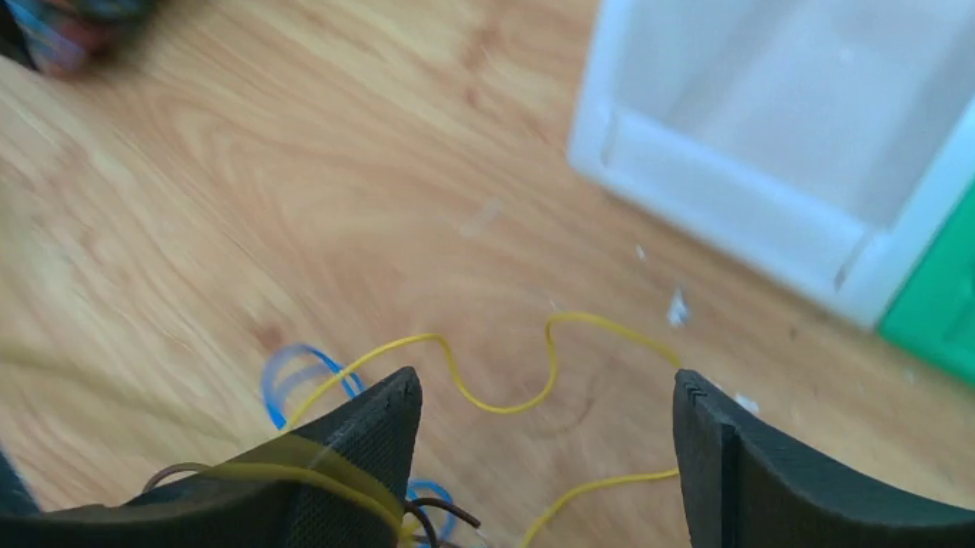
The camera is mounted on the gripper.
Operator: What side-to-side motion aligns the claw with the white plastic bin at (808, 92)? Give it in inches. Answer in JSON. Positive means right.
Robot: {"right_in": 4.0}
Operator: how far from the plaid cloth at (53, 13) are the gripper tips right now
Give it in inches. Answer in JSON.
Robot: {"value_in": 13.8}
